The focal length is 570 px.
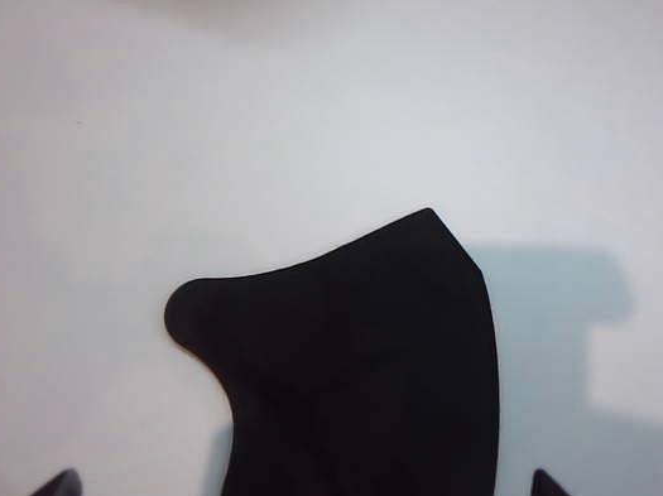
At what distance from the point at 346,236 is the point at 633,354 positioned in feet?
0.34

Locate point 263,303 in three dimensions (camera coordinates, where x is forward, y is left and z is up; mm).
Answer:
(202, 24, -19)

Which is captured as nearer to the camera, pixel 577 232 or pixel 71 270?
pixel 577 232

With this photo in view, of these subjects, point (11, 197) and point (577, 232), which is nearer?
point (577, 232)

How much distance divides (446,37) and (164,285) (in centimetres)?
14.2

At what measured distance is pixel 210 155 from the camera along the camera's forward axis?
22.6cm

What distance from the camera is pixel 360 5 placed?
0.23 m

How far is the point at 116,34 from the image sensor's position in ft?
0.82

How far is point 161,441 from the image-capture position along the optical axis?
0.20 meters

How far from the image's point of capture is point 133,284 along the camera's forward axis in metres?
0.22

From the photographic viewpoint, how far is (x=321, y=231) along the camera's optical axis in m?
0.21

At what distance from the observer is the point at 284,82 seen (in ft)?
0.75

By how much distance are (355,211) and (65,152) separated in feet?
0.40

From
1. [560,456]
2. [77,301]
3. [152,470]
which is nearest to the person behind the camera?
[560,456]

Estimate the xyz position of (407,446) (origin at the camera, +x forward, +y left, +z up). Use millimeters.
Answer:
(180, -24, -63)

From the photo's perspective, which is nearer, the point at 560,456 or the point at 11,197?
the point at 560,456

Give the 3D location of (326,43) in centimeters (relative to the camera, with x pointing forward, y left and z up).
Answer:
(22.9, 0.2, 8.1)

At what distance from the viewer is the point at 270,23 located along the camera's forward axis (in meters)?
0.24

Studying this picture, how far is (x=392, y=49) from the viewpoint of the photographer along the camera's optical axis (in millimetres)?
223

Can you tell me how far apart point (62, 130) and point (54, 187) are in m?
0.03

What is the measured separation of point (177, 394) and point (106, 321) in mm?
40

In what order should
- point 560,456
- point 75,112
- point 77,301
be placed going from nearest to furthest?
point 560,456
point 77,301
point 75,112

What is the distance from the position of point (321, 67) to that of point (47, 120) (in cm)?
11.5
